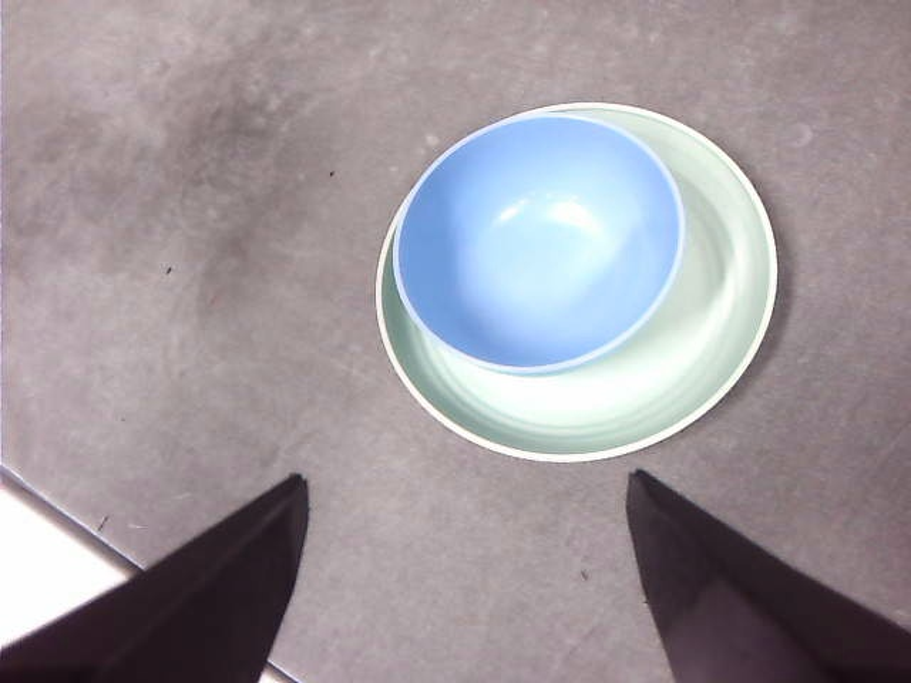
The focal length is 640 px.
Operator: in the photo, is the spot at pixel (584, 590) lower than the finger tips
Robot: yes
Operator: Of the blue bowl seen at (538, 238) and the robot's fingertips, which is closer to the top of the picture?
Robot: the blue bowl seen at (538, 238)
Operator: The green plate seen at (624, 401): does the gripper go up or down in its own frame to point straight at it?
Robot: down
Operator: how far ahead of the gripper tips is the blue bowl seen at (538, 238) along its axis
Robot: 10.3in
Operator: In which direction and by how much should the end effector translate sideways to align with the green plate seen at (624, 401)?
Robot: right: 3.1in
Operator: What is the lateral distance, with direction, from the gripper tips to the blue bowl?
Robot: right: 1.6in
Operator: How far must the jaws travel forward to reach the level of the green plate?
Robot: 7.2in
